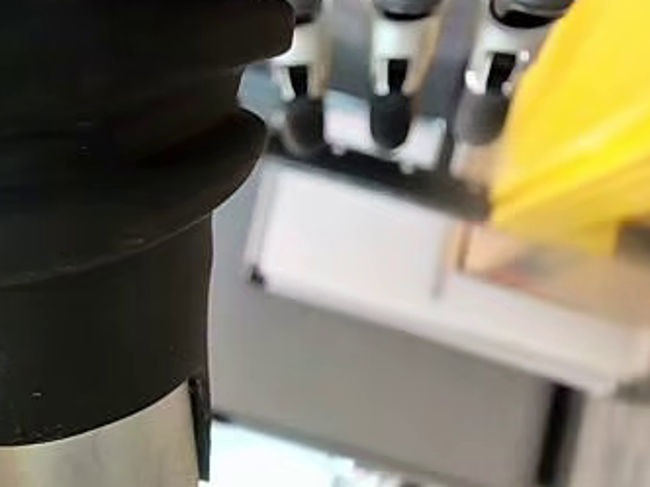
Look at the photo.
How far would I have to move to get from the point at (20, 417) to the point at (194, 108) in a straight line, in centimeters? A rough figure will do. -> 4 centimeters
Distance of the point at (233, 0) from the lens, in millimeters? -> 61 millimeters
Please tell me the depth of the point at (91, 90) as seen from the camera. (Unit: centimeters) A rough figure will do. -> 5 centimeters
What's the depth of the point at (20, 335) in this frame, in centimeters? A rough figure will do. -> 7 centimeters
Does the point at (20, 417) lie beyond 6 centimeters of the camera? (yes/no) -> Yes
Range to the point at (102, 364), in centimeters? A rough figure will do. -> 7 centimeters
